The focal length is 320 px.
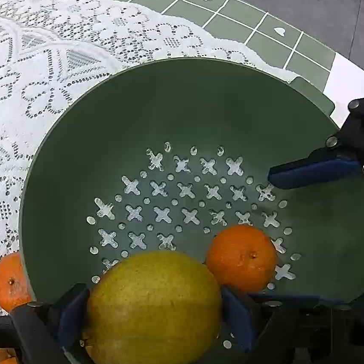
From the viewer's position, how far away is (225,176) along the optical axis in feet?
0.818

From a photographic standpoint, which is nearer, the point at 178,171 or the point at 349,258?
the point at 349,258

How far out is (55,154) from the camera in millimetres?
165

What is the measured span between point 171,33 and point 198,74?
5.87 inches

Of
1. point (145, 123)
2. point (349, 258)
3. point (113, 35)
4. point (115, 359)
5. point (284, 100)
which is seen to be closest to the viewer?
point (115, 359)

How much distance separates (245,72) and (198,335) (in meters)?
0.156

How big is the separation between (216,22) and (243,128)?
179mm

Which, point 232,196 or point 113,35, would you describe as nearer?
point 232,196

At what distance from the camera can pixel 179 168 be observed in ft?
0.819

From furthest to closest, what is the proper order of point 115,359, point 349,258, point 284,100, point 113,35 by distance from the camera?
point 113,35 > point 284,100 > point 349,258 > point 115,359

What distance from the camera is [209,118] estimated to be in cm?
22.7

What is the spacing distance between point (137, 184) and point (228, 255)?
0.295 feet

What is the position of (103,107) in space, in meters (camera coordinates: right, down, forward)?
(-0.046, -0.045, 0.184)

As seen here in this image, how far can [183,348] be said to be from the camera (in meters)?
0.114

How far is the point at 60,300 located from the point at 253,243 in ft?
0.396

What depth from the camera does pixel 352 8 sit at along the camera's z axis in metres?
1.156

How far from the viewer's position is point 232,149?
0.244 metres

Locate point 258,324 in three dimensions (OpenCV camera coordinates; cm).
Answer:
(2.8, 5.0, 10.3)

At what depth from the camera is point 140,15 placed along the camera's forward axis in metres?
0.324

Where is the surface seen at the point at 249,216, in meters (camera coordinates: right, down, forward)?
(0.052, 0.026, 0.240)

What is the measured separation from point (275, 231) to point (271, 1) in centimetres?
113.9

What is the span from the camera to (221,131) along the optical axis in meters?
0.234

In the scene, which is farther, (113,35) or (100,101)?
(113,35)
